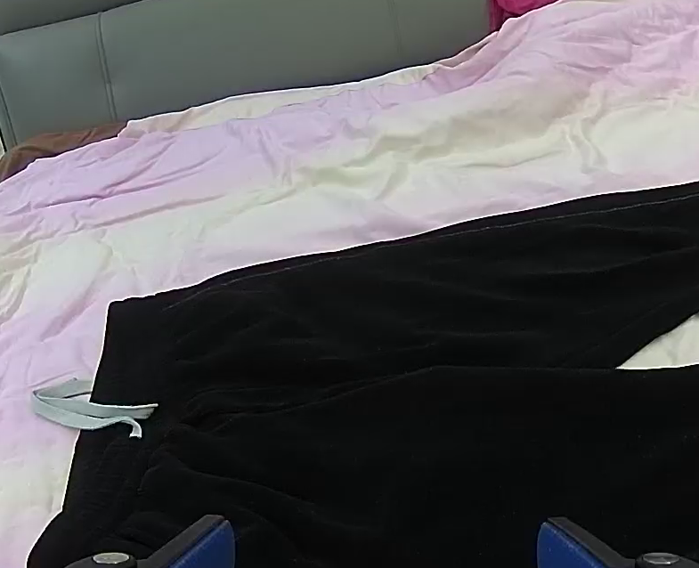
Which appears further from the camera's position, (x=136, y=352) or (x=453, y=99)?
(x=453, y=99)

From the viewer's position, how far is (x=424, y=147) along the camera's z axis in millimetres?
914

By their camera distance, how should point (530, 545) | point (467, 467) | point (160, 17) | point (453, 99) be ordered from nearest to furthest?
point (530, 545)
point (467, 467)
point (453, 99)
point (160, 17)

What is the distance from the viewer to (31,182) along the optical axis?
1111mm

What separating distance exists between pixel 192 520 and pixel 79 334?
1.221 feet

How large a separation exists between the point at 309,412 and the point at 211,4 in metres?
1.164

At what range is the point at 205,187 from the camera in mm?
1002

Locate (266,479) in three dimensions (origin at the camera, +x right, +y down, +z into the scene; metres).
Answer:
(-0.061, 0.141, 0.467)

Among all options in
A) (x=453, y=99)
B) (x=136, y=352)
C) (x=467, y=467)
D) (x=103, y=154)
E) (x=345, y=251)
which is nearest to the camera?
(x=467, y=467)

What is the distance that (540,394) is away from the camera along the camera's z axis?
50.3 centimetres

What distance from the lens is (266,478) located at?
1.533 feet

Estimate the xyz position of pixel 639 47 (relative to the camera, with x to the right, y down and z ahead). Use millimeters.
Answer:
(520, -449, 1089)

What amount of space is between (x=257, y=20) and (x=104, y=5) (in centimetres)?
37.0

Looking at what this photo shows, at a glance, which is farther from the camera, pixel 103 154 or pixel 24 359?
pixel 103 154

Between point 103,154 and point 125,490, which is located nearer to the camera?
point 125,490

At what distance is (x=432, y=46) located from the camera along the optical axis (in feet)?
4.584

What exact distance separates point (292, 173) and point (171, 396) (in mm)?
460

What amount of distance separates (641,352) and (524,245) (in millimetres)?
207

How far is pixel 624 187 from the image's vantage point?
31.56 inches

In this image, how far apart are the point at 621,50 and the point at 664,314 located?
0.687m

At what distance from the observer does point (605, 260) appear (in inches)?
26.74

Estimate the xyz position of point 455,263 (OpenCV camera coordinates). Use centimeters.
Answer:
(11.3, -2.3, 71.2)

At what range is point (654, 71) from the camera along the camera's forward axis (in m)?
1.041
